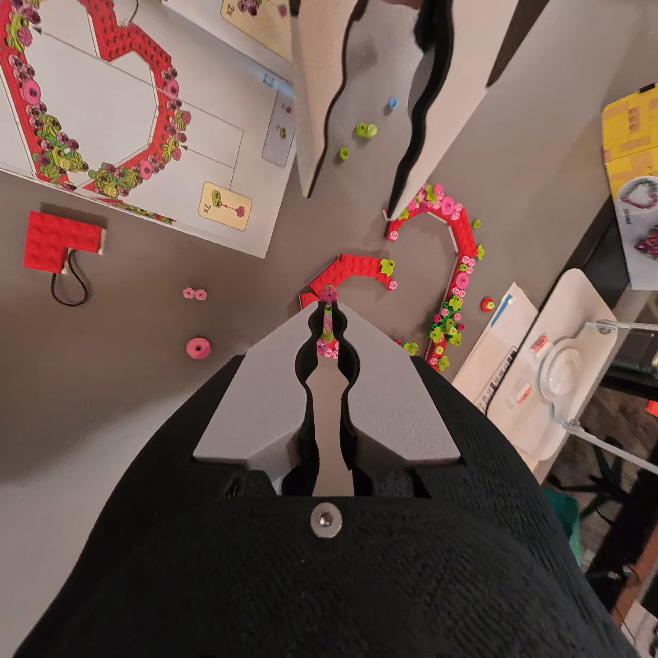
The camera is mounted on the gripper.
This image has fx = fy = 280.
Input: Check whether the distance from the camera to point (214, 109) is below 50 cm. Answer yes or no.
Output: yes
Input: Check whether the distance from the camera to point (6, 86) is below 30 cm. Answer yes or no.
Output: yes
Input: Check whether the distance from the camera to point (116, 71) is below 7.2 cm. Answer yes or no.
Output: no
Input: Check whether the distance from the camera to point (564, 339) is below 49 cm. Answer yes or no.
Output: yes
